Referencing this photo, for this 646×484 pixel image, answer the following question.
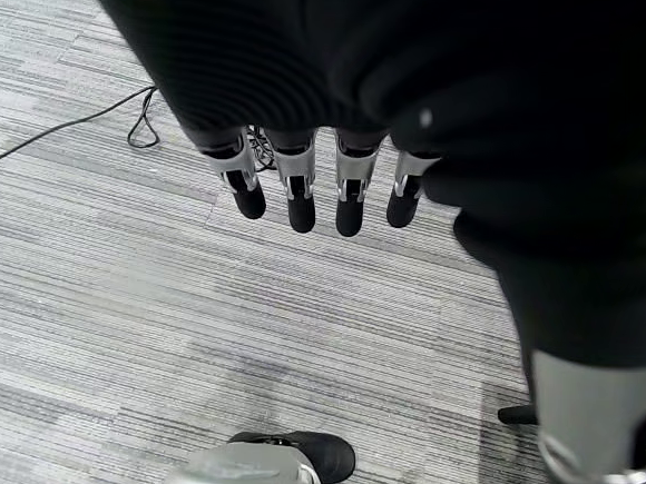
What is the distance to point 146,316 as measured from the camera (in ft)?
1.786

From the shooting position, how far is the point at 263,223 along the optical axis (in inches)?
25.25

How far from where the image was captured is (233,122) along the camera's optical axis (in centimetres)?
8.7

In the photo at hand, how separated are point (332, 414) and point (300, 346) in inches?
4.44

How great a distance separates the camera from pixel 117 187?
64.4 cm

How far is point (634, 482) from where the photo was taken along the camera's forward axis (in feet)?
0.234

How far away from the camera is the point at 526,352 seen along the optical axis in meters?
0.074

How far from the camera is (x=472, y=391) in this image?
1.794ft

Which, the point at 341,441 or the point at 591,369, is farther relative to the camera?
the point at 341,441

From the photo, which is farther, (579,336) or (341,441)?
(341,441)

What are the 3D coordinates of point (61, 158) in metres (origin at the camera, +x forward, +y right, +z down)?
(0.656, -0.469, -0.149)

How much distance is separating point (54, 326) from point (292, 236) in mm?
388

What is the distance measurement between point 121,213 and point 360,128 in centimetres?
64.2

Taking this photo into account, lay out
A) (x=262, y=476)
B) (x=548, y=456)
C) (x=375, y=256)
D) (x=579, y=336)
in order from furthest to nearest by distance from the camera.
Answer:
(x=375, y=256) → (x=262, y=476) → (x=548, y=456) → (x=579, y=336)

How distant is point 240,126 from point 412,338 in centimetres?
54.7

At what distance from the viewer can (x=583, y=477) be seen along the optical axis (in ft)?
0.256

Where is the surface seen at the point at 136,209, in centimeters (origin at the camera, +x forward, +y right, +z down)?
(62.7, -32.5, -5.5)

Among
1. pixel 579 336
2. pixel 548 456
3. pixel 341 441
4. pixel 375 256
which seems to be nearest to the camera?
pixel 579 336

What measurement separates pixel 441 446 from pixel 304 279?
13.30 inches

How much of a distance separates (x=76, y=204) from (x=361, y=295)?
516 millimetres

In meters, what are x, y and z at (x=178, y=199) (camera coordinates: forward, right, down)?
(0.646, -0.259, -0.075)

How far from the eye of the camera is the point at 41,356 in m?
0.505

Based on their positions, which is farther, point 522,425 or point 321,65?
point 522,425
